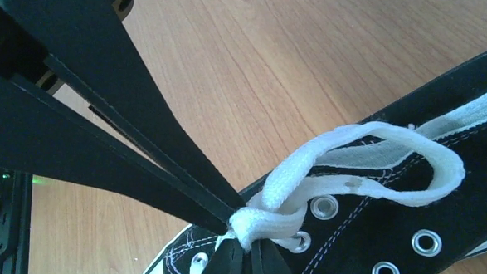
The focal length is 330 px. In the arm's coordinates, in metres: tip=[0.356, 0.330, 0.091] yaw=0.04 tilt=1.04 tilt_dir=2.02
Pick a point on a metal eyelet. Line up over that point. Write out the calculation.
Metal eyelet: pixel (427, 244)
Spot straight below the gripper: (303, 266)
Error right in the picture ≈ 0.044 m
Error up in the picture ≈ 0.005 m
Picture right, in the arm's axes = (cos(yaw), sin(yaw)) = (cos(0.04), sin(0.04)) = (0.999, 0.040)
Picture up, in the arm's axes = (-sin(yaw), cos(yaw)) = (-0.040, 0.999)
Move = error right · picture right + error up · picture up = 0.044 · (0.999, 0.040) + 0.005 · (-0.040, 0.999) = (0.044, 0.007) m
New position = tip + move = (0.356, 0.330) + (0.044, 0.007) = (0.400, 0.337) m
Distance to move = √(0.044² + 0.007²) = 0.045 m
Already lined up (within 0.02 m)? 0.045 ≥ 0.02, so no
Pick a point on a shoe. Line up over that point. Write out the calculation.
Shoe: pixel (368, 246)
Spot straight below the gripper: (303, 266)
Error right in the picture ≈ 0.025 m
Error up in the picture ≈ 0.006 m
Picture right, in the arm's axes = (cos(yaw), sin(yaw)) = (cos(0.04), sin(0.04)) = (0.999, 0.040)
Picture up, in the arm's axes = (-sin(yaw), cos(yaw)) = (-0.040, 0.999)
Move = error right · picture right + error up · picture up = 0.025 · (0.999, 0.040) + 0.006 · (-0.040, 0.999) = (0.025, 0.007) m
New position = tip + move = (0.356, 0.330) + (0.025, 0.007) = (0.381, 0.337) m
Distance to move = √(0.025² + 0.007²) = 0.026 m
Already lined up (within 0.02 m)? 0.026 ≥ 0.02, so no
